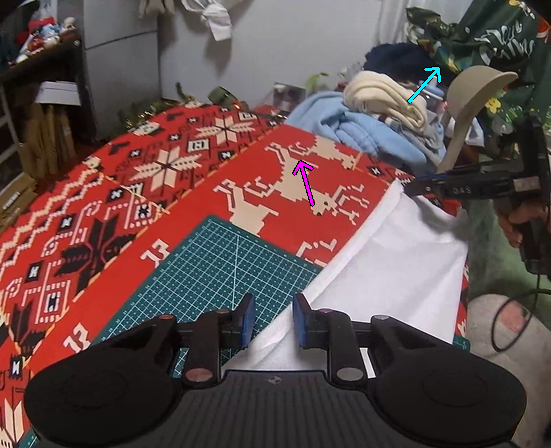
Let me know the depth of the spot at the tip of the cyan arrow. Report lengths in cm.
52.0 centimeters or so.
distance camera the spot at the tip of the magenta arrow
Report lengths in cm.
Maybe 34.2 centimeters.
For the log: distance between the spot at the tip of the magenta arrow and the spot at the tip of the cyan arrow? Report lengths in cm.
The distance is about 63.6 centimeters.
